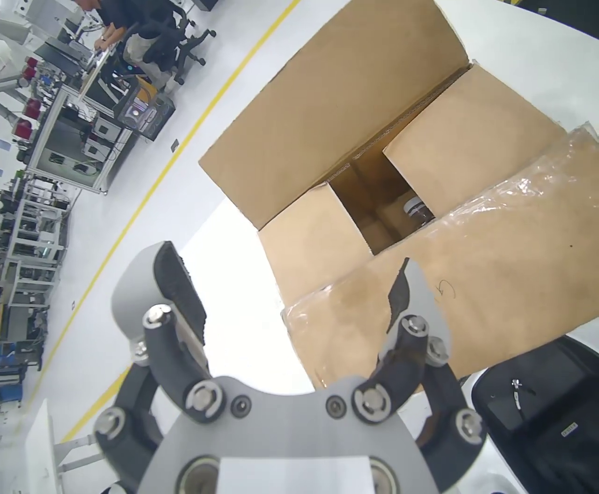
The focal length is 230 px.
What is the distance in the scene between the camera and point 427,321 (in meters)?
0.088

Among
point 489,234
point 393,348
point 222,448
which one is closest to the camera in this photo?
point 222,448

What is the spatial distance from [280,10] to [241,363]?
8.261 ft

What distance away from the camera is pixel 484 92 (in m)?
0.202

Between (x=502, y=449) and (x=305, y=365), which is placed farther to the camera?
(x=502, y=449)

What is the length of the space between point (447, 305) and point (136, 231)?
269.3 cm

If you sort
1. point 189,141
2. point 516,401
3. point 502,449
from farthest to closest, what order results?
point 189,141, point 516,401, point 502,449

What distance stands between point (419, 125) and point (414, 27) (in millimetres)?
101

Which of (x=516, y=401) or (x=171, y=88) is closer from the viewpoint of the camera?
(x=516, y=401)

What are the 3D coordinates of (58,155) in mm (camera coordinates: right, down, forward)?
(-2744, -1097, 2428)

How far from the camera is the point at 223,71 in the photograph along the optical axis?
1.949m

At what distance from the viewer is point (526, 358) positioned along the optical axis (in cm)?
48.8

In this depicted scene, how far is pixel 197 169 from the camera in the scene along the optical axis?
6.067ft

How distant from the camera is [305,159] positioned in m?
0.297

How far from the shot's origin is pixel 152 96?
218.7 cm

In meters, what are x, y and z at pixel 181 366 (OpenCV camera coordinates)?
(-0.034, 0.037, 0.068)

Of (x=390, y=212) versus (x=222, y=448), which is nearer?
(x=222, y=448)

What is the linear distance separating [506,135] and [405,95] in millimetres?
115

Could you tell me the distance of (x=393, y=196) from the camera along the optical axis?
0.351 m

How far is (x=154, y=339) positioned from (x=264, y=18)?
8.664ft

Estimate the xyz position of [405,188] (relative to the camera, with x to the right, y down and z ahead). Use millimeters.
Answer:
(175, -91, 337)

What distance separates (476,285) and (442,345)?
0.129 meters

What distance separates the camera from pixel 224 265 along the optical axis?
1.908ft
